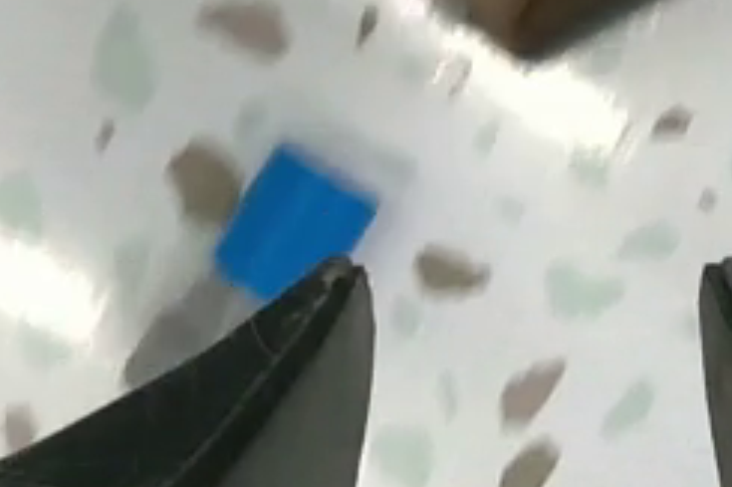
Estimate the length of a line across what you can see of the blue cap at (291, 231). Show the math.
Actual size: about 3.4 cm
Edges: (250, 294), (333, 170)
Apparent size = sqrt((333 - 250)^2 + (294 - 170)^2) = 149 px
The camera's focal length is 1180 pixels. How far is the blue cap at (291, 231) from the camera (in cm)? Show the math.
Distance = focal length * actual size / apparent size = 1180 * 3.4 / 149 = 26.9 cm
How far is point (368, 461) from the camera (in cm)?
29.6
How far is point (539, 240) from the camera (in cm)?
29.6
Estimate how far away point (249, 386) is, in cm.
9.8
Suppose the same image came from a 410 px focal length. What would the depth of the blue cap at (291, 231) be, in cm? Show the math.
Distance = focal length * actual size / apparent size = 410 * 3.4 / 149 = 9.4 cm
